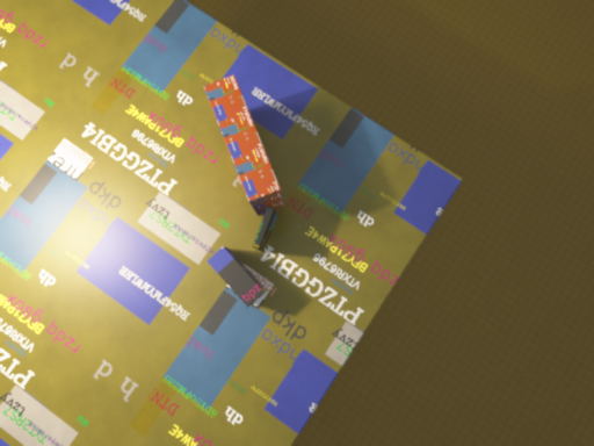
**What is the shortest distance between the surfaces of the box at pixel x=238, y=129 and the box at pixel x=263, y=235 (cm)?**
roughly 0.5 cm

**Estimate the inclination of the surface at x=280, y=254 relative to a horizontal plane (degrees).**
roughly 0 deg

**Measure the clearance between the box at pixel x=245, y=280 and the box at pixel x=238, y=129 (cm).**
roughly 6.3 cm

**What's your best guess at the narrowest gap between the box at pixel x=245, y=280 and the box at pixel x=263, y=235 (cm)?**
roughly 2.8 cm

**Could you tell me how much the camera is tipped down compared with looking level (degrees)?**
roughly 82 deg

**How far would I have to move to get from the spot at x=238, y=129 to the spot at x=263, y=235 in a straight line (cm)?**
roughly 13.5 cm

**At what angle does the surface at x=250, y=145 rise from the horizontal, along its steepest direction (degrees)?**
roughly 0 deg

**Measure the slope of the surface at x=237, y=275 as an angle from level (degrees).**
roughly 1 deg

